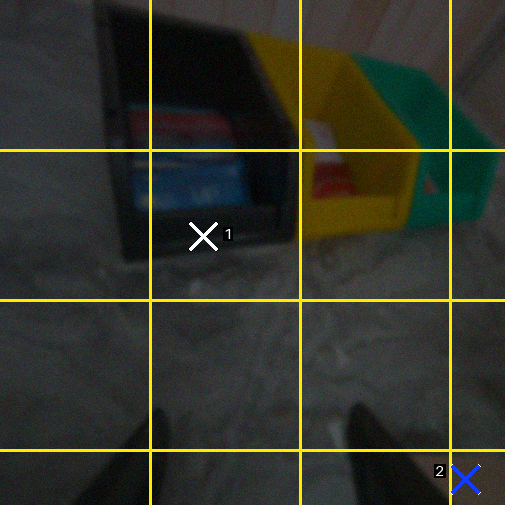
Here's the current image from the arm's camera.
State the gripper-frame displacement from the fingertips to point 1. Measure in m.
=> Approximately 0.034 m left, 0.017 m up and 0.114 m forward.
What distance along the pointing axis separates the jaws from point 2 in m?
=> About 0.029 m.
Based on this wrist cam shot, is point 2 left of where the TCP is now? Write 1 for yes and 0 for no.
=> 0
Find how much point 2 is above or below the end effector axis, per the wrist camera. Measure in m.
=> 0.087 m down in the wrist view.
